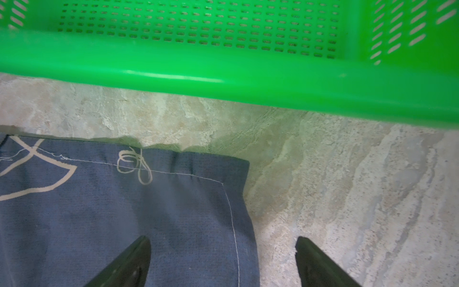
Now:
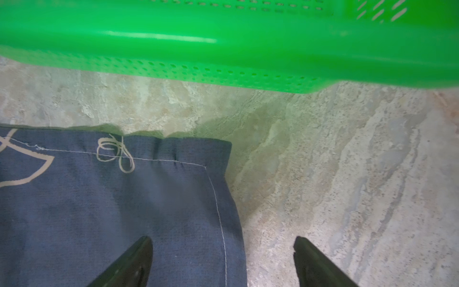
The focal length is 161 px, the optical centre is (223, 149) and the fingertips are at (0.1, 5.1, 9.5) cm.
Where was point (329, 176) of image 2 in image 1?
[343, 194]
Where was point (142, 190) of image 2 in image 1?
[159, 202]
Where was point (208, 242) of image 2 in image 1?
[222, 256]
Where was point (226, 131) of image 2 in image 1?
[240, 146]
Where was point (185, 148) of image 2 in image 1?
[202, 163]
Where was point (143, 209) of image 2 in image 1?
[160, 221]
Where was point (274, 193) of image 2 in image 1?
[287, 208]
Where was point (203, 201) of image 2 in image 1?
[217, 215]
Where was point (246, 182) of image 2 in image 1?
[259, 197]
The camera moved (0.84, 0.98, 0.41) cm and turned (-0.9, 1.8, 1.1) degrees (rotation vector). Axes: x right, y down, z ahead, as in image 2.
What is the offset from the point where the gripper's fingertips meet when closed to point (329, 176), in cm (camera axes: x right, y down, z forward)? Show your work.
Same point in image 1: (343, 194)
Lens distortion: small, but non-square pixels can throw off triangulation
Depth ≈ 13.8 cm
Right of the camera = (x - centre x) × depth / focal length = (329 - 223) × 13.8 / 161 = 9.1 cm
Down from the camera = (y - centre y) × depth / focal length = (176 - 149) × 13.8 / 161 = 2.3 cm
Offset = (right, down, depth) - fingertips = (9.1, 2.3, 13.8) - (0.1, 5.1, 9.5) = (9.0, -2.8, 4.3) cm
Between the fingers? no
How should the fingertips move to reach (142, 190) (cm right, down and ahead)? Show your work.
Same point in image 1: (159, 202)
Lens distortion: small
With the camera's turn undone = (159, 202) rotated by (0.9, -1.8, -1.1) degrees = (154, 201)
Disparity in x = 154 - 142 = 12 px
Pixels from centre = 154 - 223 = -69 px
Depth = (focal length × move right - pixels from centre × move ahead) / disparity = (161 × 0.84 - (-69) × 0.41) / 12 = (135.24 - (-28.29)) / 12 = 163.53 / 12 = 13.6 cm
Right of the camera ≈ -6.9 cm
Down from the camera ≈ 3.2 cm
Offset = (right, down, depth) - fingertips = (-6.9, 3.2, 13.6) - (0.1, 5.1, 9.5) = (-7.0, -1.9, 4.1) cm
Between the fingers? no
